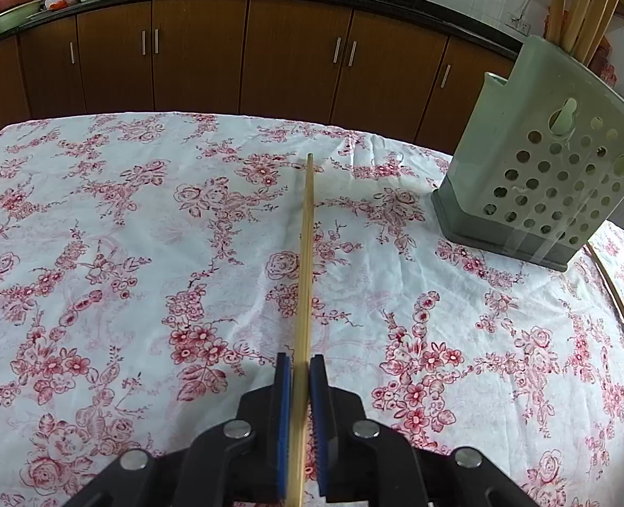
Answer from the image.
Give me the depth of the point at column 438, row 79. Answer in centimeters. Digits only.
113.7

From where this photo was taken, how far away is the point at column 412, row 237 in centimeters? Digits only.
20.0

i need the depth for the point at column 579, row 348
Answer in centimeters. Digits only.
16.3

Which one's further back, the point at column 209, row 29 or the point at column 503, row 371?
point at column 209, row 29

How far back from the lens is the point at column 386, row 366 in centimeters? Digits only.
13.5

Can you tell if the point at column 304, row 203 is more than 39 cm away from the camera? Return a boolean.
False

What is the distance between the point at column 304, row 203 and the point at column 412, row 237, measured point to point in centimeters? Digits only.
6.9

